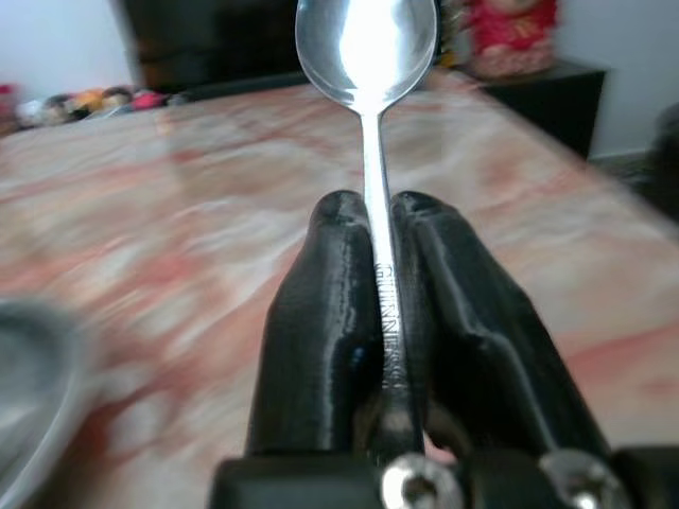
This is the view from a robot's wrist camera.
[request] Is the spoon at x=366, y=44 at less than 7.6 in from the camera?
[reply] Yes.
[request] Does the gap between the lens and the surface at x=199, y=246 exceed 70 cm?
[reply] No.
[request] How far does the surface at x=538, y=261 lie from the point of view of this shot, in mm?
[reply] 236 mm.
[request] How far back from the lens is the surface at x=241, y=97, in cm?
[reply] 73.2 cm.
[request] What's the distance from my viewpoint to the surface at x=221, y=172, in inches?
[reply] 16.7 in.
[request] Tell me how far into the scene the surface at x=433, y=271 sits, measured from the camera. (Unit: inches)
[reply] 2.7 in.
